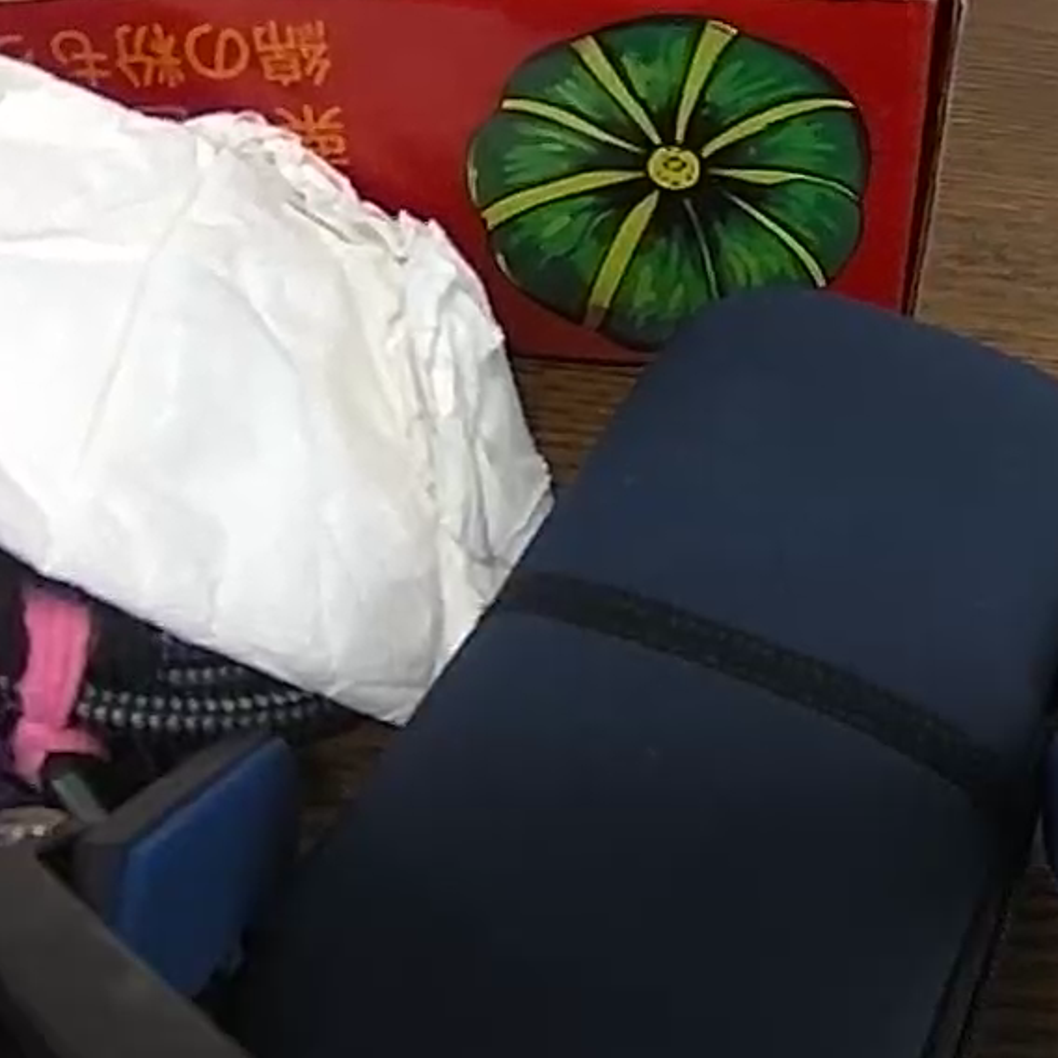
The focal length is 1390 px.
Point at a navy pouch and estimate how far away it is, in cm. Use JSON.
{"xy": [686, 857], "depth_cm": 13.1}
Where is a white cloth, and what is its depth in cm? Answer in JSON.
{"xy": [168, 362], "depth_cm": 16.5}
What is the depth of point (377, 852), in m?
0.12
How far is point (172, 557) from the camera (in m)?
0.15
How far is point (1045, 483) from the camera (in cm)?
17.2
